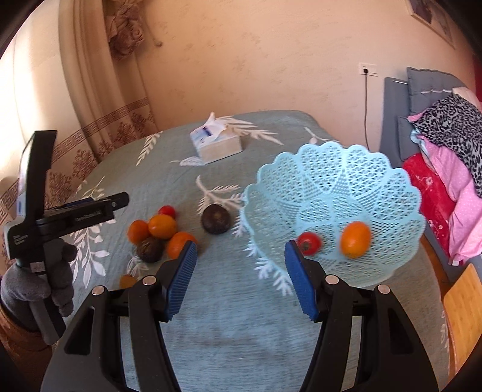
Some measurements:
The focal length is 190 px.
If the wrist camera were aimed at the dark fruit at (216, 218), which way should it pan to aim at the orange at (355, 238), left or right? right
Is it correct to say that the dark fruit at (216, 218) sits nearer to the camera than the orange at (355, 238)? no
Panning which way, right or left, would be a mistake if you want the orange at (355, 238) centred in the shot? left
